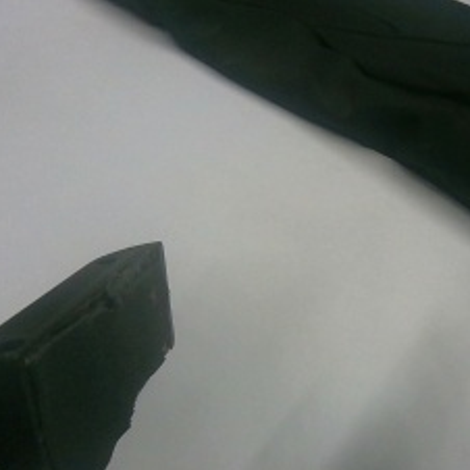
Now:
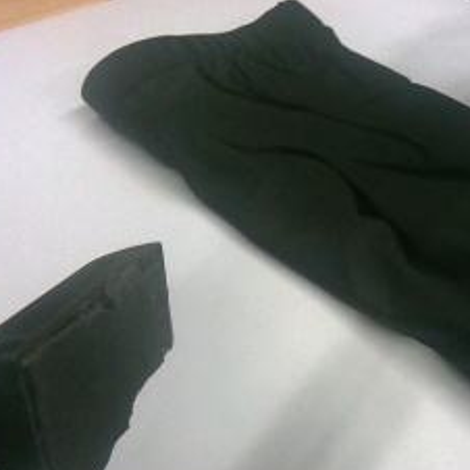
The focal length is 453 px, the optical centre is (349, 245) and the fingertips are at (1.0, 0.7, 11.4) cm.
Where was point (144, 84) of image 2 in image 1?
out of view
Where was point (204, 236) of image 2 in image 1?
[192, 80]
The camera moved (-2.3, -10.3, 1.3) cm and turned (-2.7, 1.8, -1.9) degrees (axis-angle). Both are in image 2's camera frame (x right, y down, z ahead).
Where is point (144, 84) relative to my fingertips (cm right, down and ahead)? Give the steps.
In image 1: out of view, so can't triangulate
Depth by eye ≈ 24.7 cm
Right of the camera ≈ -11.3 cm
Down from the camera ≈ -8.9 cm
From the fingertips = (right, down, depth) - fingertips = (-11.3, -8.9, 24.7) - (1.0, 0.7, 11.4) = (-12.3, -9.6, 13.3) cm
If I closed now, would that point be between the fingertips? no
